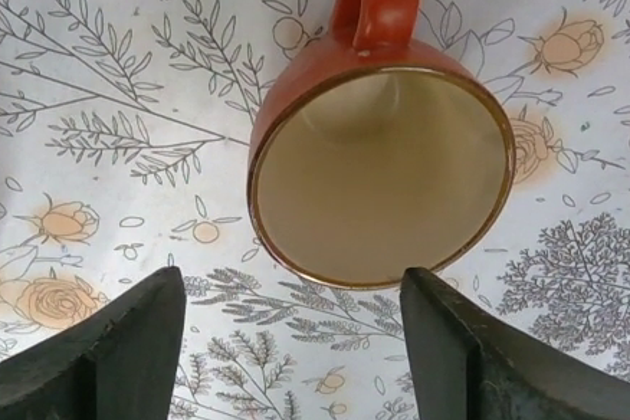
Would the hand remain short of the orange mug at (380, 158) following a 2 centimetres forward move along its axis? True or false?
true
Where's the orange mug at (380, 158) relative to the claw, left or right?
Right, judging by the image.
